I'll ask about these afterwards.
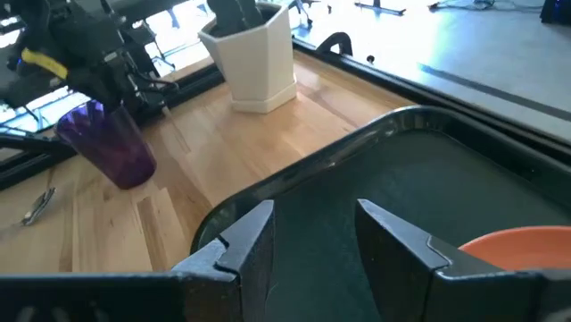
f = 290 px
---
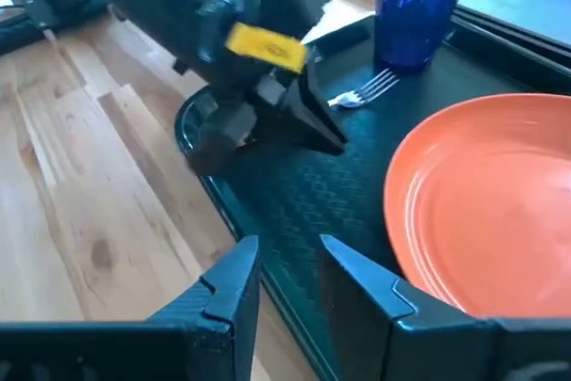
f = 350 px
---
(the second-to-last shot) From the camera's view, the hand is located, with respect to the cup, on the right.
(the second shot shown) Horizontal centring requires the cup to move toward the left.
